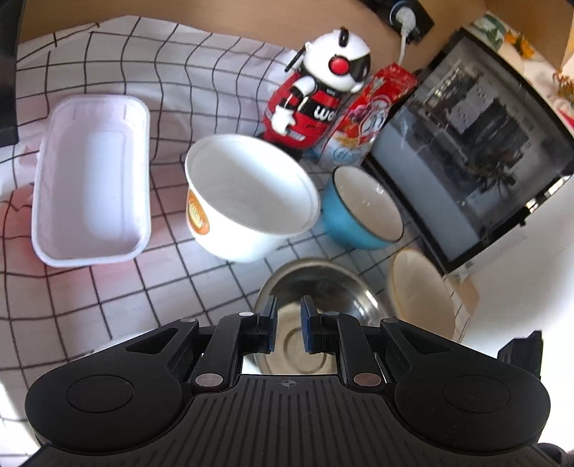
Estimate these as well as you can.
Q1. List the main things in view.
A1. tray, bowls, figurine, red packet, oven-like appliance, checked cloth, black gripper

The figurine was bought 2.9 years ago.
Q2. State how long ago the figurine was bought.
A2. 2.9 years ago

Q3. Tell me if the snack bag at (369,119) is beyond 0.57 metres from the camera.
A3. no

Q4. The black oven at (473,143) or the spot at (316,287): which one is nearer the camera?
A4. the spot at (316,287)

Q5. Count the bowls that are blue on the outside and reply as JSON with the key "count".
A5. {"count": 1}

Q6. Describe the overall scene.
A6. A table covered with a checked cloth holds a pale rectangular tray and several bowls in different colours. A red, black and white figurine and a red packet stand at the back, next to a dark appliance with a glass front. Part of a black gripper fills the bottom of the view.

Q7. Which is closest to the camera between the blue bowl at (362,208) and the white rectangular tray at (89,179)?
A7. the white rectangular tray

